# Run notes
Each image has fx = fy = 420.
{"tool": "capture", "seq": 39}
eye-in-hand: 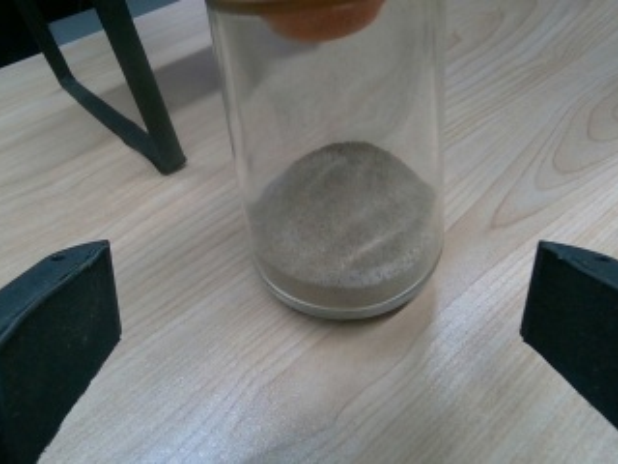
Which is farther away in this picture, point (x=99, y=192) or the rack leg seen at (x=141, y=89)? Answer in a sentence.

Looking at point (x=99, y=192) and the rack leg seen at (x=141, y=89), the one further back is point (x=99, y=192).

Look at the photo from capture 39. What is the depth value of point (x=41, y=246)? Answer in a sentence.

From where the picture was taken, point (x=41, y=246) is about 191 millimetres away.

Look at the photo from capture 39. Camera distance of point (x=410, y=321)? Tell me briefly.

Along the camera's viewing axis, point (x=410, y=321) is 144 millimetres out.

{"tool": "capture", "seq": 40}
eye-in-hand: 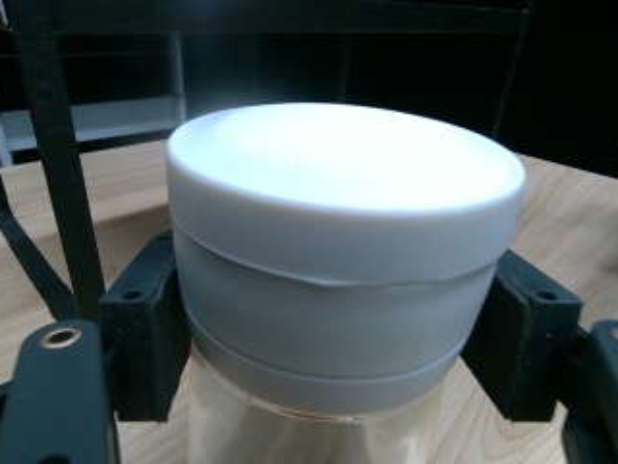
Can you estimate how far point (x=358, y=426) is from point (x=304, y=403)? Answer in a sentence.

Taking depth into account, point (x=304, y=403) and point (x=358, y=426) are 11 millimetres apart.

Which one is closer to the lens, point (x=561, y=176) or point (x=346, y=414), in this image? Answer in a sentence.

Weighing point (x=561, y=176) against point (x=346, y=414) for camera distance, the nearer is point (x=346, y=414).

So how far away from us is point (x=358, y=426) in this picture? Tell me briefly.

The camera's distance to point (x=358, y=426) comes out to 73 millimetres.

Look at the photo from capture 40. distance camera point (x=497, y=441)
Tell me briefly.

The z-distance from the camera to point (x=497, y=441) is 144 millimetres.

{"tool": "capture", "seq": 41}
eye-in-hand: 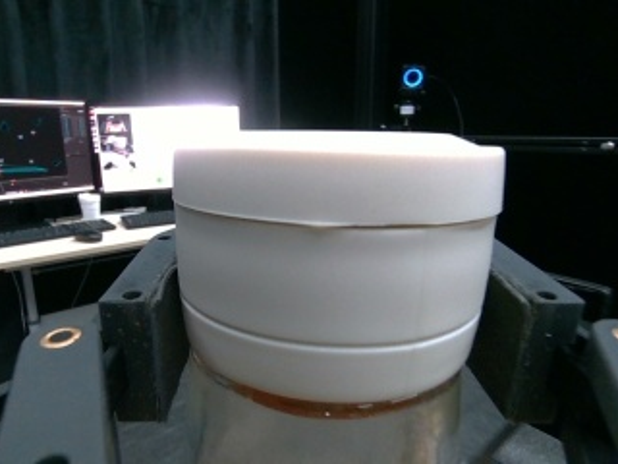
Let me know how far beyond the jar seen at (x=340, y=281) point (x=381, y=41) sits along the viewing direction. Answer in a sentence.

Subtracting the depth of the jar seen at (x=340, y=281) from that of point (x=381, y=41) gives 1287 millimetres.

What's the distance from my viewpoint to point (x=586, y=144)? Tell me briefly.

Looking through the camera, point (x=586, y=144) is about 1000 millimetres away.

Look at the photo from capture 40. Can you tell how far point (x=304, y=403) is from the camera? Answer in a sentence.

Relative to the camera, point (x=304, y=403) sits at a depth of 70 millimetres.

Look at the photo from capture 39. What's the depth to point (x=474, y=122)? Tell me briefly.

The z-distance from the camera to point (x=474, y=122) is 228 millimetres.

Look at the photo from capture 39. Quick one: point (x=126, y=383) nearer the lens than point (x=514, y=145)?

Yes.

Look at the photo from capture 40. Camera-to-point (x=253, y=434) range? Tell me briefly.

The depth of point (x=253, y=434) is 74 millimetres.

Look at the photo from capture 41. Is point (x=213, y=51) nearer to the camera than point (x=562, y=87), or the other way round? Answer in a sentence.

Comparing how far point (x=562, y=87) and point (x=213, y=51) are from the camera, the nearer is point (x=562, y=87).

